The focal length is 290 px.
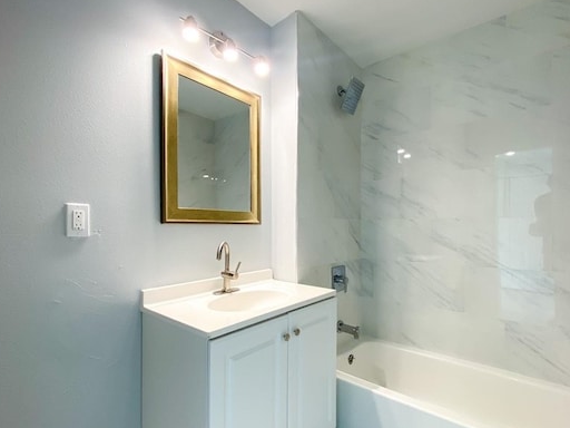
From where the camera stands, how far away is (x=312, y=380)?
129cm

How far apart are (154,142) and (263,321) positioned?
890 mm

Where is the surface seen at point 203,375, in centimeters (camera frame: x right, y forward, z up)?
(-26, 91, -52)

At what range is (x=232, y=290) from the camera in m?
1.47

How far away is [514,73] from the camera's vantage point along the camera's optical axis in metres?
1.77

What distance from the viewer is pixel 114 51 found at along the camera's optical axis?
1196mm

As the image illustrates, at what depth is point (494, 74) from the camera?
1.84 metres

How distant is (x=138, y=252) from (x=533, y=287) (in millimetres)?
2090

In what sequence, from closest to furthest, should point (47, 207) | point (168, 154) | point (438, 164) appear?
point (47, 207), point (168, 154), point (438, 164)

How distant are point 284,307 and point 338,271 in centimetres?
94

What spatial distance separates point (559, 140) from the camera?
161 cm

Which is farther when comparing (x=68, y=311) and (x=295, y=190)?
(x=295, y=190)

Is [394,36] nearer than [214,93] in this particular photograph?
No

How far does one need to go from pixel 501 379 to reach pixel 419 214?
1.10 metres

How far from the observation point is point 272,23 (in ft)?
6.20

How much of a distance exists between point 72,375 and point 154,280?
0.42 metres

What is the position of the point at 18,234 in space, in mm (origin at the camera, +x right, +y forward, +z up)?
(-848, 931, -69)

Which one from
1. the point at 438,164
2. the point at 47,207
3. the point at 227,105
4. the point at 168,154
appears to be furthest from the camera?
the point at 438,164

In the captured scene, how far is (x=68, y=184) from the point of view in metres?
1.04

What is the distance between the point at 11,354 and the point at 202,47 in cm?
148

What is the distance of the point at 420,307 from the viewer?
2.01 m

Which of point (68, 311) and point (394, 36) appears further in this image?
point (394, 36)

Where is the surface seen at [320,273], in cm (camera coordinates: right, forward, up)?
(23, 187, -39)
